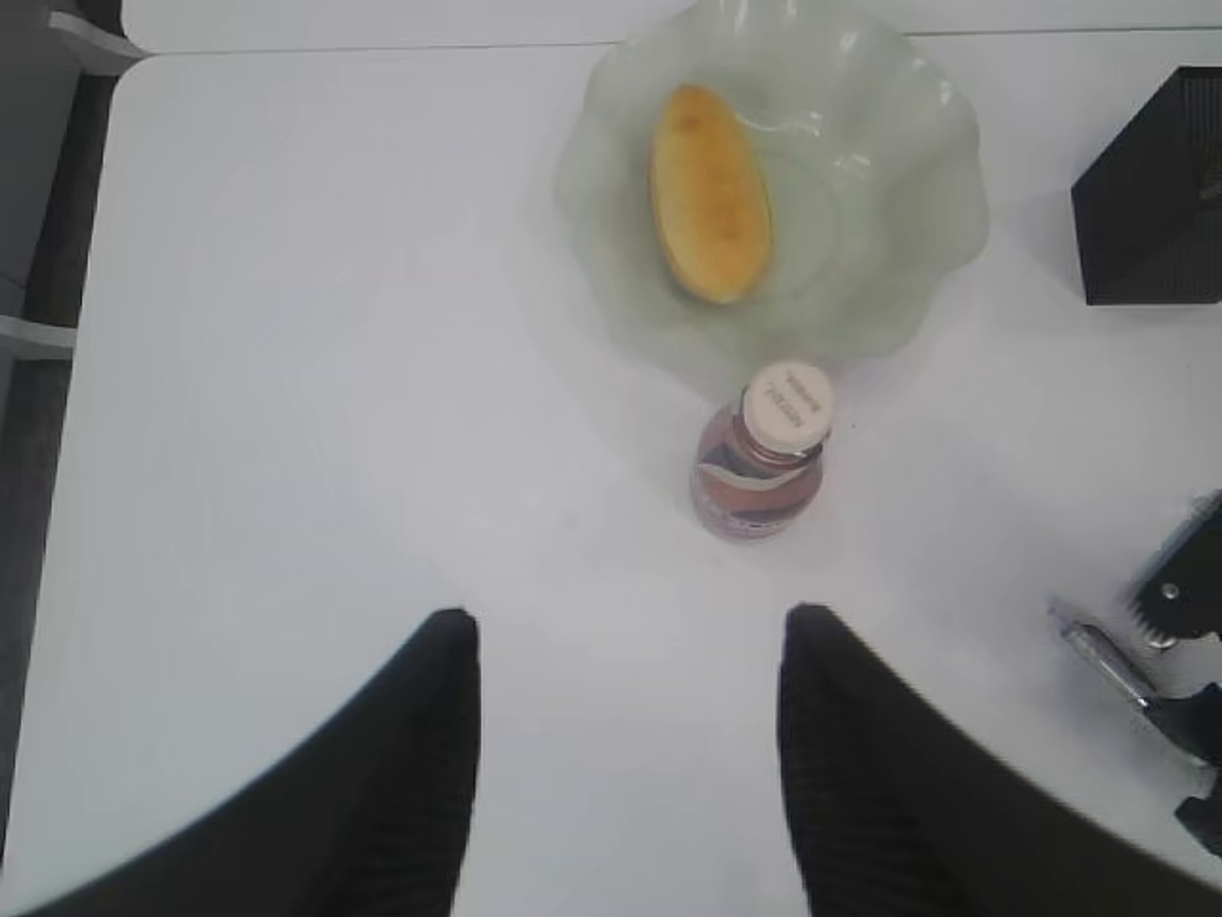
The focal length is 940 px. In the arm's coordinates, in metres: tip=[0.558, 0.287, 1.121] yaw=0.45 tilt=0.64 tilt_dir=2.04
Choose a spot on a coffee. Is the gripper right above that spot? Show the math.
Coffee: pixel (764, 455)
Going straight down, the gripper lands at: (624, 685)
Offset right in the picture ≈ 0.051 m
Offset up in the picture ≈ 0.083 m
Picture right, in the arm's axes = (cos(yaw), sin(yaw)) = (cos(0.45), sin(0.45)) = (0.900, 0.435)
Picture up, in the arm's axes = (-sin(yaw), cos(yaw)) = (-0.435, 0.900)
Move = offset right × picture right + offset up × picture up = 0.051 × (0.900, 0.435) + 0.083 × (-0.435, 0.900) = (0.010, 0.097) m
Goal = tip + move = (0.558, 0.287) + (0.010, 0.097) = (0.568, 0.384) m
Length of the move = √(0.010² + 0.097²) = 0.098 m
Lined up (within 0.02 m)? 0.098 ≥ 0.02, so no
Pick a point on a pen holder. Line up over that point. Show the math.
Pen holder: pixel (1156, 191)
Going straight down, the gripper lands at: (624, 685)
Offset right in the picture ≈ 0.246 m
Offset up in the picture ≈ 0.227 m
Picture right, in the arm's axes = (cos(yaw), sin(yaw)) = (cos(0.45), sin(0.45)) = (0.900, 0.435)
Picture up, in the arm's axes = (-sin(yaw), cos(yaw)) = (-0.435, 0.900)
Move = offset right × picture right + offset up × picture up = 0.246 × (0.900, 0.435) + 0.227 × (-0.435, 0.900) = (0.123, 0.311) m
Goal = tip + move = (0.558, 0.287) + (0.123, 0.311) = (0.681, 0.598) m
Length of the move = √(0.123² + 0.311²) = 0.334 m
Lined up to begin with (within 0.02 m)? 0.334 ≥ 0.02, so no
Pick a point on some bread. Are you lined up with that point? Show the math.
Bread: pixel (705, 188)
Going straight down, the gripper lands at: (624, 685)
Offset right in the picture ≈ 0.037 m
Offset up in the picture ≈ 0.238 m
Picture right, in the arm's axes = (cos(yaw), sin(yaw)) = (cos(0.45), sin(0.45)) = (0.900, 0.435)
Picture up, in the arm's axes = (-sin(yaw), cos(yaw)) = (-0.435, 0.900)
Move = offset right × picture right + offset up × picture up = 0.037 × (0.900, 0.435) + 0.238 × (-0.435, 0.900) = (-0.070, 0.230) m
Goal = tip + move = (0.558, 0.287) + (-0.070, 0.230) = (0.488, 0.517) m
Length of the move = √((-0.070)² + 0.230²) = 0.240 m
Lined up (within 0.02 m)? 0.240 ≥ 0.02, so no
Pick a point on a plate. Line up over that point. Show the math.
Plate: pixel (915, 232)
Going straight down, the gripper lands at: (624, 685)
Offset right in the picture ≈ 0.150 m
Offset up in the picture ≈ 0.232 m
Picture right, in the arm's axes = (cos(yaw), sin(yaw)) = (cos(0.45), sin(0.45)) = (0.900, 0.435)
Picture up, in the arm's axes = (-sin(yaw), cos(yaw)) = (-0.435, 0.900)
Move = offset right × picture right + offset up × picture up = 0.150 × (0.900, 0.435) + 0.232 × (-0.435, 0.900) = (0.034, 0.274) m
Goal = tip + move = (0.558, 0.287) + (0.034, 0.274) = (0.592, 0.561) m
Length of the move = √(0.034² + 0.274²) = 0.276 m
Lined up to begin with (within 0.02 m)? 0.276 ≥ 0.02, so no
